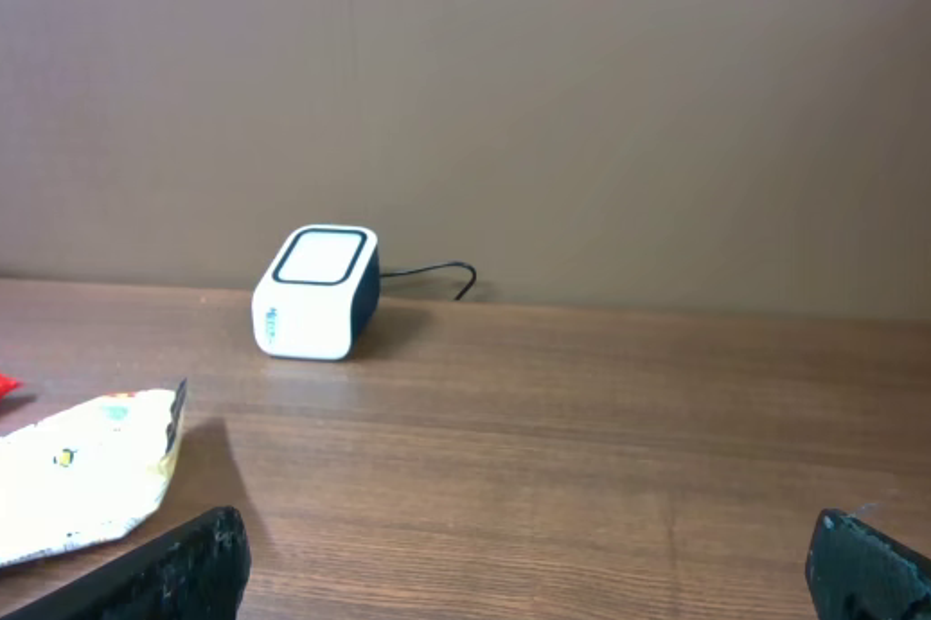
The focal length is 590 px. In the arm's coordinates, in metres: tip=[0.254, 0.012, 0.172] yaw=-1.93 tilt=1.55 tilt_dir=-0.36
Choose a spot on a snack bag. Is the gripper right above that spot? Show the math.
Snack bag: at (63, 482)
Where the gripper would land: below the picture
Gap right in the picture ≈ -0.246 m
Gap up in the picture ≈ 0.169 m
Picture right, in the arm's axes = (cos(yaw), sin(yaw)) = (cos(-1.93), sin(-1.93)) = (-0.352, -0.936)
Picture up, in the arm's axes = (-sin(yaw), cos(yaw)) = (0.936, -0.352)
Move = gap right · picture right + gap up · picture up = -0.246 · (-0.352, -0.936) + 0.169 · (0.936, -0.352) = (0.245, 0.171) m
Goal = tip + move = (0.254, 0.012) + (0.245, 0.171) = (0.499, 0.183) m
Length of the move = √(0.245² + 0.171²) = 0.299 m
Lined up (within 0.02 m)? 0.299 ≥ 0.02, so no
